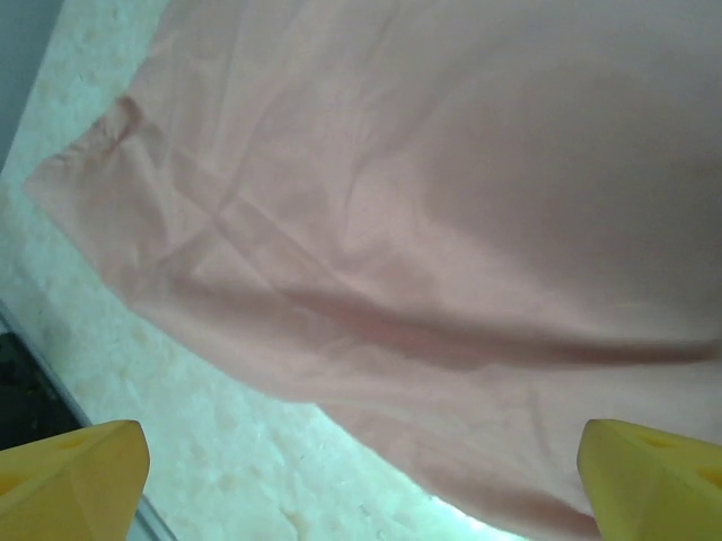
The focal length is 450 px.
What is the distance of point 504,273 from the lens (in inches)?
9.02

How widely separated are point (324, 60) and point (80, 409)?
36.7 centimetres

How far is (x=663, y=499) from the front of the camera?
0.070 metres

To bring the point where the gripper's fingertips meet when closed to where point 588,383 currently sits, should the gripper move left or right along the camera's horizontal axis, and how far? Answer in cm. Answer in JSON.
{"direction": "right", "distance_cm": 10.6}

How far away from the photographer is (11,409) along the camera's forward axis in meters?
0.391

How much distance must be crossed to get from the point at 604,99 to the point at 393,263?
5.32 inches

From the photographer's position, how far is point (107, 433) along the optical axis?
0.269 feet

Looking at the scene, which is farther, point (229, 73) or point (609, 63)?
point (229, 73)

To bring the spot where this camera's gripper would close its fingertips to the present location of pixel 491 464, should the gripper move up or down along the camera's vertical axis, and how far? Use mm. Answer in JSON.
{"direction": "down", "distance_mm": 61}

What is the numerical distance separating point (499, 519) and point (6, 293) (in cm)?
54.1

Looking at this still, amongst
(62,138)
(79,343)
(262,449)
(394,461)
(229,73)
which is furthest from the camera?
(62,138)

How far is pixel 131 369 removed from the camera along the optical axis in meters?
0.368

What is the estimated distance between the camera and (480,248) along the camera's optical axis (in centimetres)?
23.6

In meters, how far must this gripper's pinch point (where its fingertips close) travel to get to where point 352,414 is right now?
0.176

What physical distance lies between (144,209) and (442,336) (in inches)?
11.11

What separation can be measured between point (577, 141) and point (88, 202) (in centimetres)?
41.4

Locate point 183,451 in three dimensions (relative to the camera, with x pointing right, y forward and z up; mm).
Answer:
(-133, 329, -132)

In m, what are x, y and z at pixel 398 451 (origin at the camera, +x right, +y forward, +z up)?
(0.021, 0.248, -0.099)

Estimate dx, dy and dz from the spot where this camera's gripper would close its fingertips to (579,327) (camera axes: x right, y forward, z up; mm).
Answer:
(103, 117, 11)

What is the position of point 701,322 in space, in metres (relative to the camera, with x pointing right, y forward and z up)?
(0.145, 0.188, -0.020)

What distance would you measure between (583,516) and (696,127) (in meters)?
0.182

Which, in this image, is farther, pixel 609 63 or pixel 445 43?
pixel 445 43

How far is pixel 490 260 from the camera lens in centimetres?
23.4

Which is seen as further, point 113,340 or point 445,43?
point 113,340

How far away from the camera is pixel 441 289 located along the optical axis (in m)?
0.245

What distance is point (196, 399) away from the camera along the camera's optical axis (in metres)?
0.328

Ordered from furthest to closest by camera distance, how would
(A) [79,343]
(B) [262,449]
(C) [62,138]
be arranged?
(C) [62,138] → (A) [79,343] → (B) [262,449]
